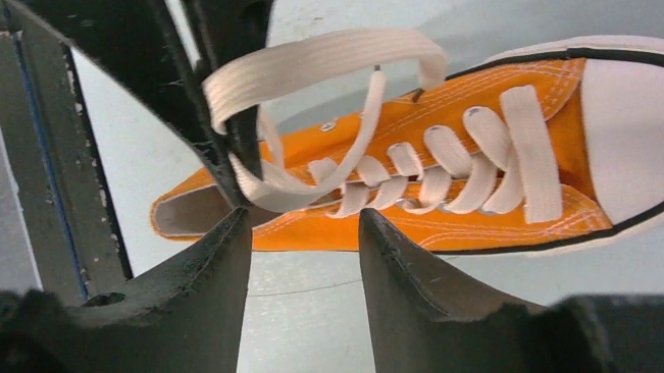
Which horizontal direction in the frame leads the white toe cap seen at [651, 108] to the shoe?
left
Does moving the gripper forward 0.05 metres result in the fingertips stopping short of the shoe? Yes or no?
no
